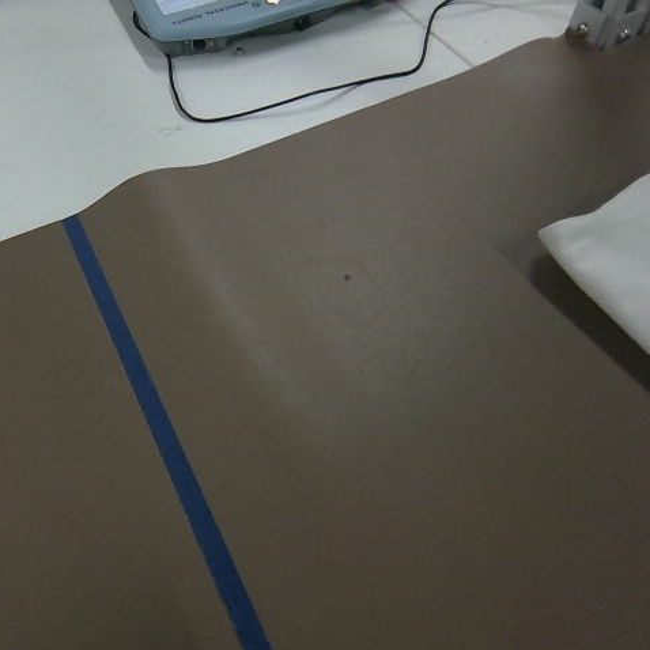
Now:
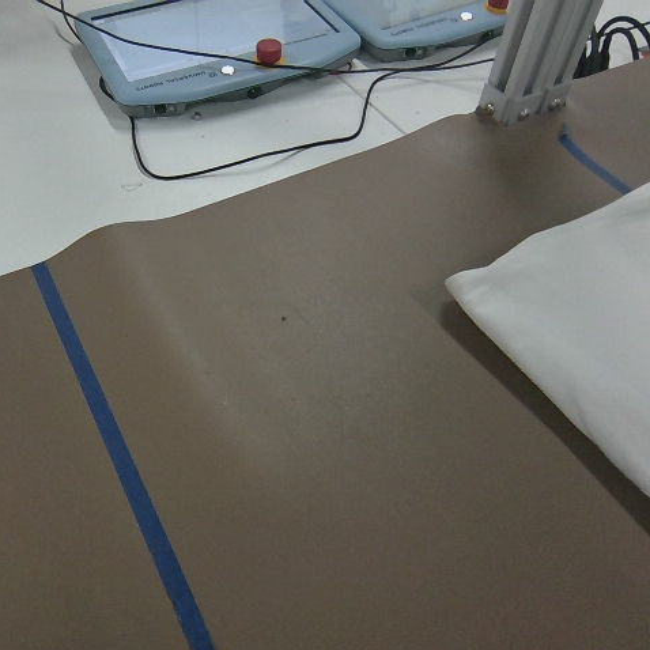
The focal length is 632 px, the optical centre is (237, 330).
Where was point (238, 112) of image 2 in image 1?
[285, 46]
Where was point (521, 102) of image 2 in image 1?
[622, 21]
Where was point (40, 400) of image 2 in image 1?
[74, 371]
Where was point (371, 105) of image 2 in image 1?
[434, 34]
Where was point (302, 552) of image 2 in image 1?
[376, 551]
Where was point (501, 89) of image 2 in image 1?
[598, 5]
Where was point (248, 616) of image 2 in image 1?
[315, 625]
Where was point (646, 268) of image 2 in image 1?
out of view
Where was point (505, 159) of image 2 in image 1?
[601, 89]
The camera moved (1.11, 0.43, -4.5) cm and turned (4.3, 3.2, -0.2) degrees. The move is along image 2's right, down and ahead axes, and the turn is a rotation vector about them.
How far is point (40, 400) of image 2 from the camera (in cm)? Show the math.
Same point in image 1: (74, 371)
Lens distortion: small
Without the rotation = (74, 371) rotated by (-4.3, -3.2, 0.2) degrees = (34, 419)
Disparity in y = 419 - 400 = 19 px
Pixels from centre = 419 - 330 = 89 px
Depth = (focal length * move down - pixels from centre * move ahead) / disparity = (632 * 0.43 - 89 * (-4.5)) / 19 = (271.76 - (-400.5)) / 19 = 672.26 / 19 = 35.4 cm
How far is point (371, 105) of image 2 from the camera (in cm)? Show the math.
Same point in image 1: (434, 34)
Lens distortion: small
Without the rotation = (434, 34) rotated by (-4.3, -3.2, 0.2) degrees = (391, 95)
Disparity in x = 391 - 371 = 20 px
Pixels from centre = 391 - 237 = 154 px
Depth = (focal length * move right - pixels from centre * move ahead) / disparity = (632 * 1.11 - 154 * (-4.5)) / 20 = (701.52 - (-693)) / 20 = 1394.52 / 20 = 69.7 cm
